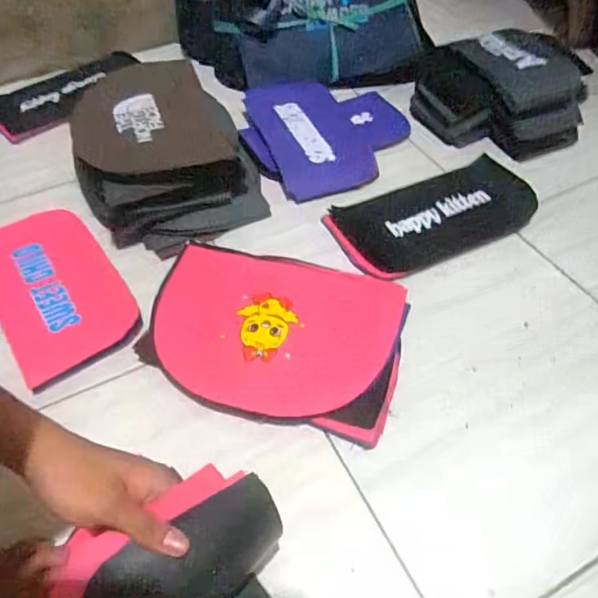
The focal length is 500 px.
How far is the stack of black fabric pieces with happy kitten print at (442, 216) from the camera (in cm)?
74.2
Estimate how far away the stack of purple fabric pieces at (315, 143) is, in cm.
87.7
